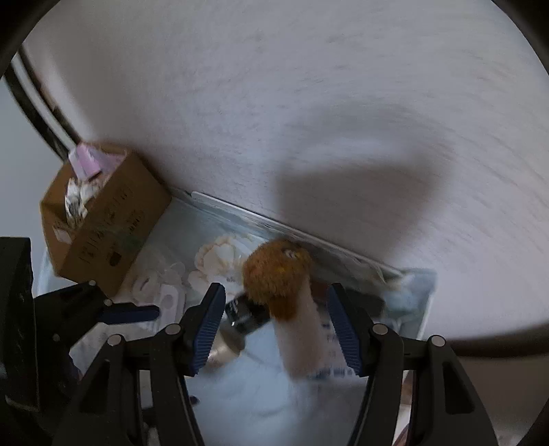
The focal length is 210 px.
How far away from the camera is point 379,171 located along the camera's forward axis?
8.9cm

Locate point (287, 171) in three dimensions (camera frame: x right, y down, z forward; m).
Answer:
(0.008, -0.037, 0.125)

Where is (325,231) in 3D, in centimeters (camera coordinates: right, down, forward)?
(4.0, -0.1, 16.0)

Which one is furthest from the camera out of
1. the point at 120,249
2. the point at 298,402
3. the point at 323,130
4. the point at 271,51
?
the point at 120,249

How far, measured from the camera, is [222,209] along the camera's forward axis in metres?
0.218

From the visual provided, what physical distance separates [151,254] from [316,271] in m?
0.208

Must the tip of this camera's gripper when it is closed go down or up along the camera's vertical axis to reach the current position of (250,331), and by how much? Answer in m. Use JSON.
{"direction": "down", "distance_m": 0.049}

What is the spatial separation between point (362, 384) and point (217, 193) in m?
0.226

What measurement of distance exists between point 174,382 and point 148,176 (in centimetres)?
25.1

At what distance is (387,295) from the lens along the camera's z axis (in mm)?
159

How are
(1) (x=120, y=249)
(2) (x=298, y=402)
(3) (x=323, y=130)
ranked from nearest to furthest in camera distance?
1. (3) (x=323, y=130)
2. (2) (x=298, y=402)
3. (1) (x=120, y=249)

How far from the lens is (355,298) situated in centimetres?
16.2

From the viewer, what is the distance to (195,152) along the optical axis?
0.155 meters

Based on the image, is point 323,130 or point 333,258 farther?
point 333,258

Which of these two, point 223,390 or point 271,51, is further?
point 223,390

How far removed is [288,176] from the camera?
0.423 feet

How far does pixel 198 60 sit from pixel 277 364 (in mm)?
222

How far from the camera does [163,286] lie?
0.690 feet

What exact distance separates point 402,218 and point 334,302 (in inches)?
2.42

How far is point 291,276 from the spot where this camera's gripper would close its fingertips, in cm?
2.6

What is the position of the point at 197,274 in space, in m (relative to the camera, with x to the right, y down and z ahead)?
(-0.080, 0.043, 0.206)

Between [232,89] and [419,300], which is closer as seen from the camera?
[232,89]

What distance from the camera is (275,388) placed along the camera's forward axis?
0.147 meters

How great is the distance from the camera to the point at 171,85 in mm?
98

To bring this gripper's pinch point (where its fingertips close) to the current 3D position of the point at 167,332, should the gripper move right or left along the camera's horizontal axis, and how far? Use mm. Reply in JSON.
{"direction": "left", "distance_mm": 44}

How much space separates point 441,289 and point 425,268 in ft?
0.127

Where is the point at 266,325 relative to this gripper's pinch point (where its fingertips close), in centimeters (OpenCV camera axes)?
(-0.8, 4.4, 4.2)
